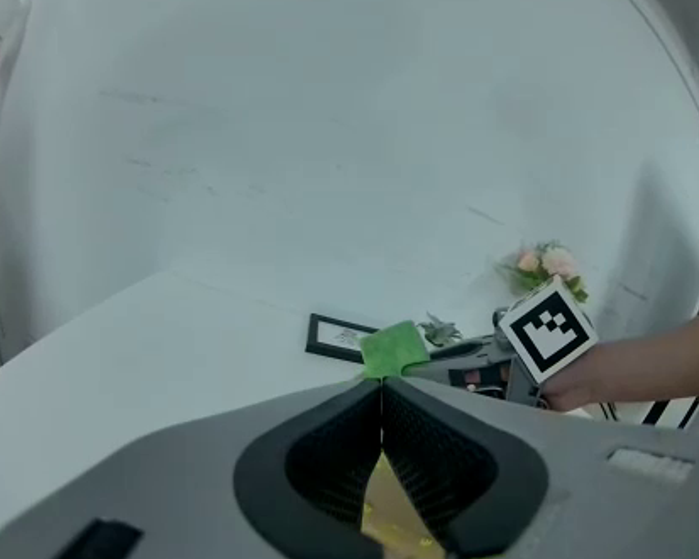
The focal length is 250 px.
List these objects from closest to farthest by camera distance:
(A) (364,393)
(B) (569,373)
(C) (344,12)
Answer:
(A) (364,393)
(B) (569,373)
(C) (344,12)

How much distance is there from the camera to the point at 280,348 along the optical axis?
390 mm

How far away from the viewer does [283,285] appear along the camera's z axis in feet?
1.604

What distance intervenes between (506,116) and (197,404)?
0.707m

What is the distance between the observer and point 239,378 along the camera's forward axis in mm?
306

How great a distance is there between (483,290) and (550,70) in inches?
22.84

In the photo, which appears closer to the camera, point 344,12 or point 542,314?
point 542,314

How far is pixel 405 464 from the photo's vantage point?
9.0cm

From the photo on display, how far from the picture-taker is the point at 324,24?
13.40 inches

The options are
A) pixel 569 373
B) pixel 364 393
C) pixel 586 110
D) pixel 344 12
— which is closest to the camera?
pixel 364 393

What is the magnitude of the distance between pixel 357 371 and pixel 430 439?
33.6cm

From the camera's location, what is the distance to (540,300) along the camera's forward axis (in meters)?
0.181

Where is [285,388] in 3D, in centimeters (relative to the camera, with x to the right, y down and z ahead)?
(-8.2, 13.8, 31.7)

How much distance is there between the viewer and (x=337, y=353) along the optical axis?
1.344ft

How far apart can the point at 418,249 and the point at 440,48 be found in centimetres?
42.0

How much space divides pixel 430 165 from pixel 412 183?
53mm

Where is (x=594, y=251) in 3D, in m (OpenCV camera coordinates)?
(0.703, -0.060, 0.538)

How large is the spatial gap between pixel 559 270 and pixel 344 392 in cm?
52.2

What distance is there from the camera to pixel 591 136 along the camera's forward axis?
1.421 ft

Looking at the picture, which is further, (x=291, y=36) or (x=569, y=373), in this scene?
(x=291, y=36)

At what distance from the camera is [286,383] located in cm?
32.7

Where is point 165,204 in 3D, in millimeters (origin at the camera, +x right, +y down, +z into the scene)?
(-351, -131, 424)

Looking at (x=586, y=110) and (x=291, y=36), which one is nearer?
(x=291, y=36)
